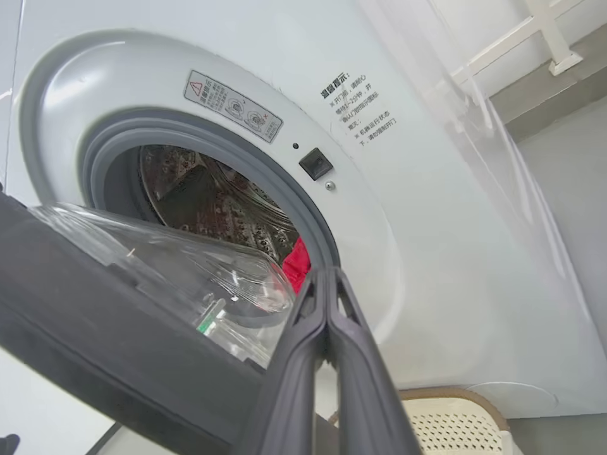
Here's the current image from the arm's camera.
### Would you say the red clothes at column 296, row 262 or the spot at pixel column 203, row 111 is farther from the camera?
The red clothes at column 296, row 262 sits farther back.

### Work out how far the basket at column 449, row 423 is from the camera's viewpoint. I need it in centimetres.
Somewhere near 38.7 cm.

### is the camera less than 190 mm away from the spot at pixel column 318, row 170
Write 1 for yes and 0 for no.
0

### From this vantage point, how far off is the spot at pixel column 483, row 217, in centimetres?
I'd estimate 21.2 cm.

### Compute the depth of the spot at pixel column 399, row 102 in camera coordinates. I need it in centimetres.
It's 18.3 cm away.

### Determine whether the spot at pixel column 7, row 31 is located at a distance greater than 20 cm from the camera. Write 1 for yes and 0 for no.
1

